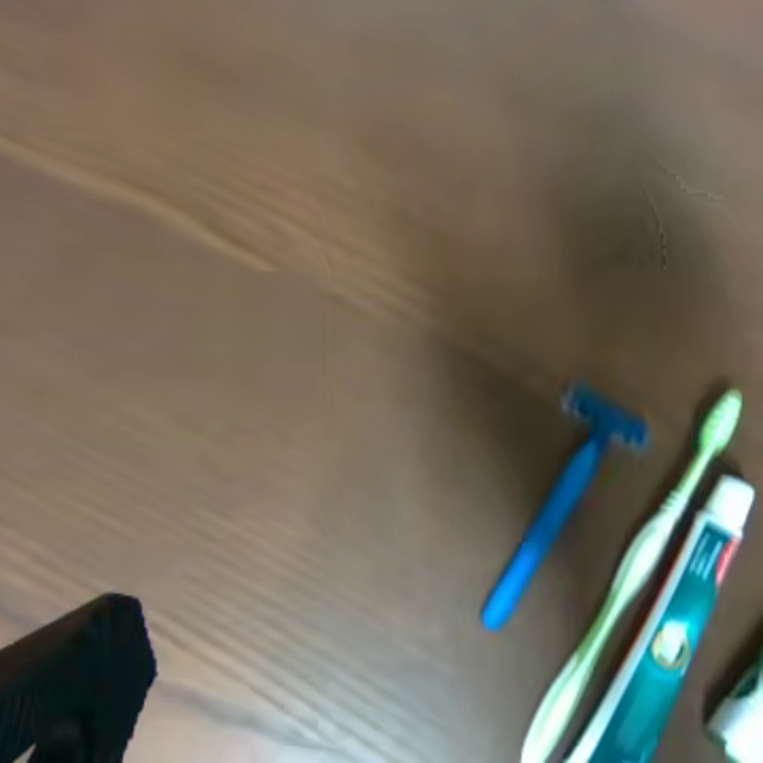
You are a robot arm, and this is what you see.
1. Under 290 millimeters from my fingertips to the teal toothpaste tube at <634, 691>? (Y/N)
Y.
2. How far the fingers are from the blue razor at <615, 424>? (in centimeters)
24.2 centimeters.
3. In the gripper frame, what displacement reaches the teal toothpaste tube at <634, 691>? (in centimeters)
Right: 7.3 centimeters, down: 16.8 centimeters, forward: 12.9 centimeters.
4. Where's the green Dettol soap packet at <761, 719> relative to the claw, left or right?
Right.
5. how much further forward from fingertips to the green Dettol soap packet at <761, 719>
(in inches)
4.4 inches.
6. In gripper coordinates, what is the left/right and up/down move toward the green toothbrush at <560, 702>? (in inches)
Right: 1.7 inches, down: 6.9 inches.
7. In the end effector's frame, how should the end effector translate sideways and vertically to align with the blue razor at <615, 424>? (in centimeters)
Right: 7.4 centimeters, down: 8.9 centimeters.
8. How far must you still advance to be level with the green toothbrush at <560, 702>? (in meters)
0.129 meters.
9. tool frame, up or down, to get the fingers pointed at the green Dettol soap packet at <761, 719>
Down.
